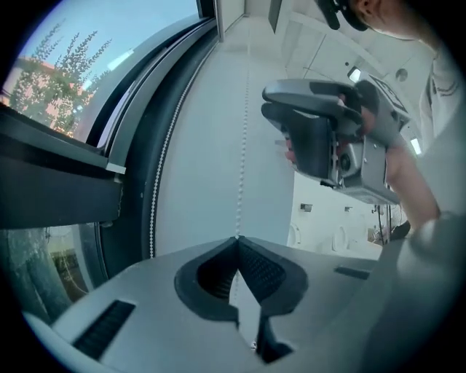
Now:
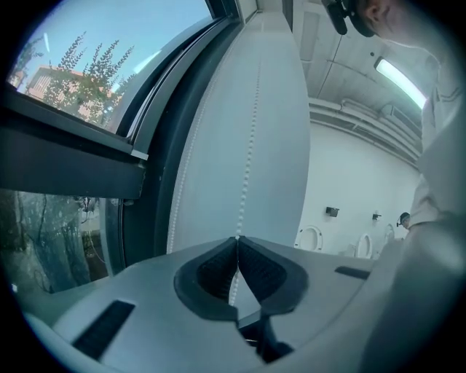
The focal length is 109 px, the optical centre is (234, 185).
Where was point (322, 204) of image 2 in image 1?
[297, 201]
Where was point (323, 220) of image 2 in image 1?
[298, 216]
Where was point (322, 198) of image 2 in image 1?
[296, 196]
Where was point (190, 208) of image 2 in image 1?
[179, 225]
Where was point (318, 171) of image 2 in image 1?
hidden
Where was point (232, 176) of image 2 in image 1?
[223, 189]
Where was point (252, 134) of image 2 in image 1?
[240, 144]
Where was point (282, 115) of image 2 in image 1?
[269, 126]
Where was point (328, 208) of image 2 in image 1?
[302, 205]
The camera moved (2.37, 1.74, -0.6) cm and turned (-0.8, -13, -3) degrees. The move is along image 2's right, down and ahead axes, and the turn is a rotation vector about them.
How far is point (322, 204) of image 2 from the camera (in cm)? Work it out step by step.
Same point in image 1: (297, 201)
Lens distortion: too large to triangulate
Depth by eye ≈ 140.0 cm
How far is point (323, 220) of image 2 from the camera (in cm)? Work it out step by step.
Same point in image 1: (298, 216)
Lens distortion: too large to triangulate
Depth by eye ≈ 136.6 cm
